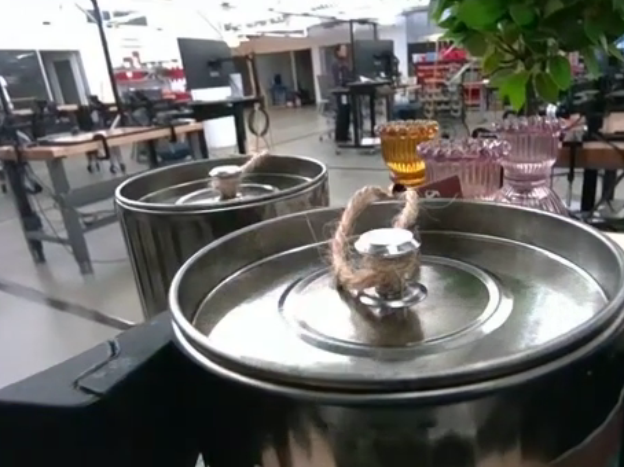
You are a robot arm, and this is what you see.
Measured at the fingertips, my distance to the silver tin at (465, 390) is 5 cm.
